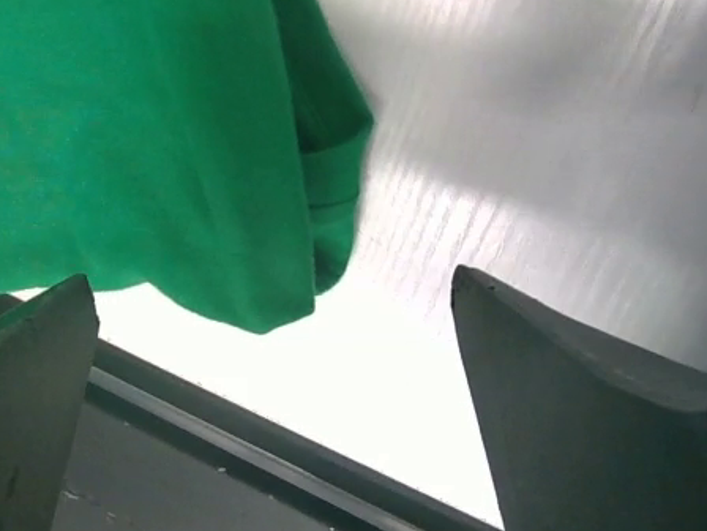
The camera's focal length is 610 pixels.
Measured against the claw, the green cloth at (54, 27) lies left.
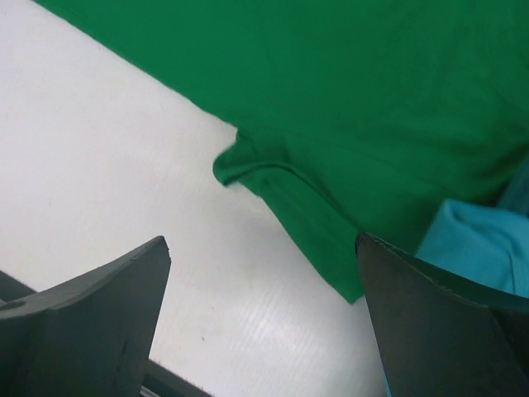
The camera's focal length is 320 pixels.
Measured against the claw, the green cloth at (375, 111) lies right.
